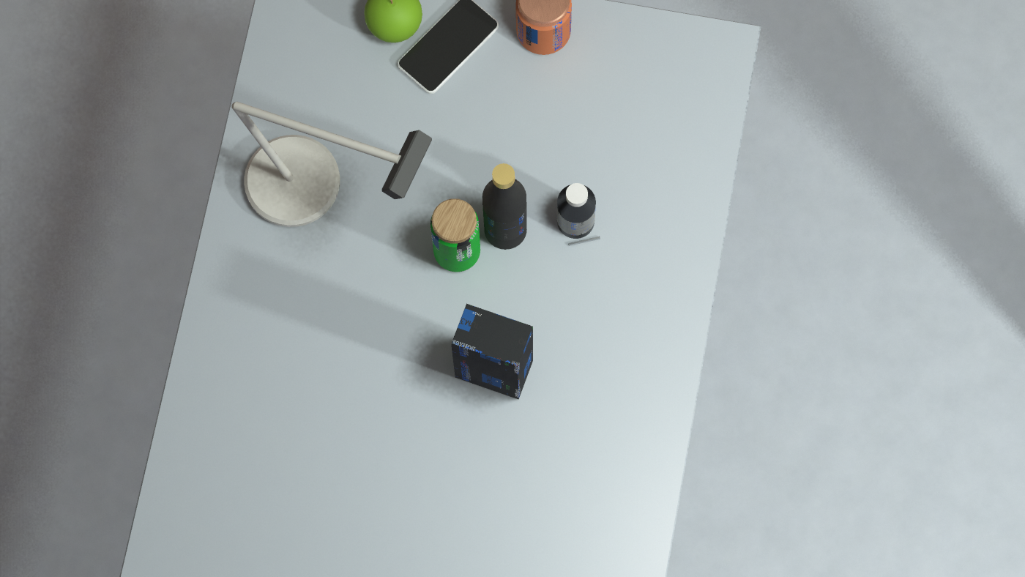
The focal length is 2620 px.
> Camera-wise, the jar at (455,235) or pixel (235,19), which is closer?
(A) the jar at (455,235) (B) pixel (235,19)
(A)
> I'd like the distance from the camera to the phone at (447,45).
(A) 12 feet (B) 18 feet
(A)
> Would you say the bottle at (576,211) sits under 20 feet away from the camera?
(A) No (B) Yes
(B)
> Guess how far pixel (690,332) is from the lens.
(A) 21 feet (B) 12 feet
(B)
> what is distance of pixel (469,18) to the camera
(A) 4 feet (B) 12 feet (C) 7 feet (D) 22 feet
(B)
> How far does pixel (384,30) lie from the point of view of this shot?
(A) 7 feet (B) 12 feet
(B)
